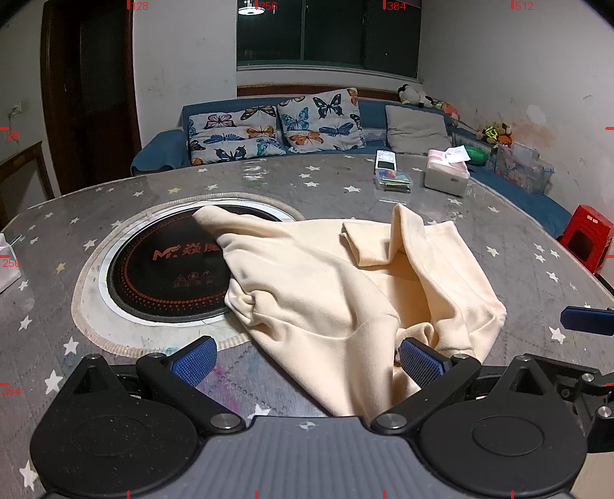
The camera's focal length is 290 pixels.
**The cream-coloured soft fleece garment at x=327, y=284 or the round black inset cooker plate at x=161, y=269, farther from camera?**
That's the round black inset cooker plate.

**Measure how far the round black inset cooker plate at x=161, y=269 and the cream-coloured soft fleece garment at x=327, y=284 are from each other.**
19.6 cm or so.

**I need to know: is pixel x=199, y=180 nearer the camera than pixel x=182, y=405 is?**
no

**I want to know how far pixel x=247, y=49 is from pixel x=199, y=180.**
Somewhere around 249.6 cm.

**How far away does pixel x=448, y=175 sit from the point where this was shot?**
Estimated at 48.1 cm.

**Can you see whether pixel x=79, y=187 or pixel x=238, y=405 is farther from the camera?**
Pixel x=79, y=187 is the more distant one.

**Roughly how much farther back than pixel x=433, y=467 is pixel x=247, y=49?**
202.9 cm, approximately.

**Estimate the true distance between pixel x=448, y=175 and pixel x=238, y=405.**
Close to 51.6 cm.

